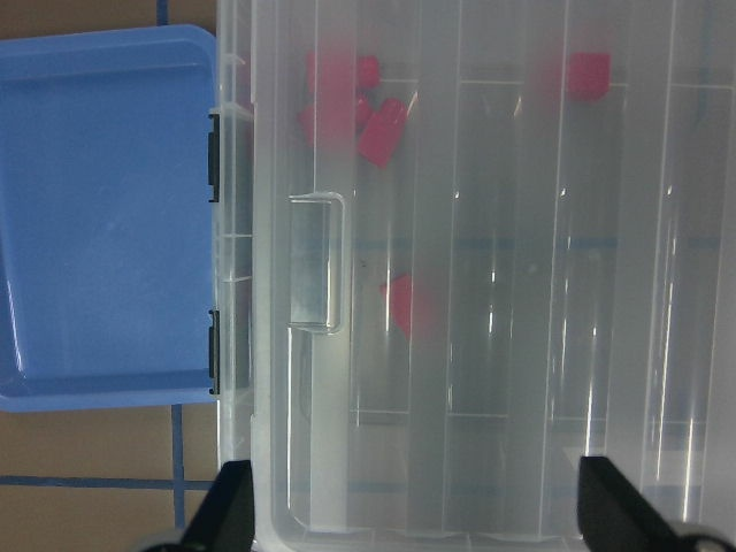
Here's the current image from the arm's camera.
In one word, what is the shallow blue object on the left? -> Tray
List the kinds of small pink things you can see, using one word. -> Blocks
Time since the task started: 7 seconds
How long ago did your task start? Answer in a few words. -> 7 seconds ago
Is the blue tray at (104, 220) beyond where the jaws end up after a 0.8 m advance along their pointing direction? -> no
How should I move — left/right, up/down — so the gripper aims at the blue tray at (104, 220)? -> Jog 0.264 m left and 0.073 m up.
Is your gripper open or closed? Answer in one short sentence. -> My gripper is open.
